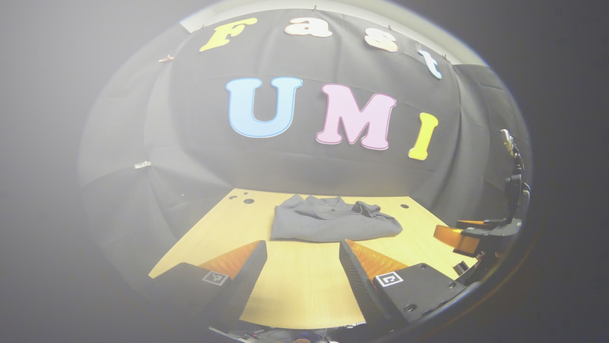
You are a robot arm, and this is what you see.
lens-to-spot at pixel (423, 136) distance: 61 centimetres
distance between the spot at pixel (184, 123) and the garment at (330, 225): 89 centimetres
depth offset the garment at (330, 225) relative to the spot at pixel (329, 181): -26 centimetres
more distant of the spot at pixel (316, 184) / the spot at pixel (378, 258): The spot at pixel (316, 184)
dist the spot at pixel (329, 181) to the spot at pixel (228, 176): 54 centimetres
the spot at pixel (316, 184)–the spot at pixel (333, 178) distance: 9 centimetres
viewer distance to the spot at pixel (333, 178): 75 centimetres
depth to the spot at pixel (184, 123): 58 centimetres
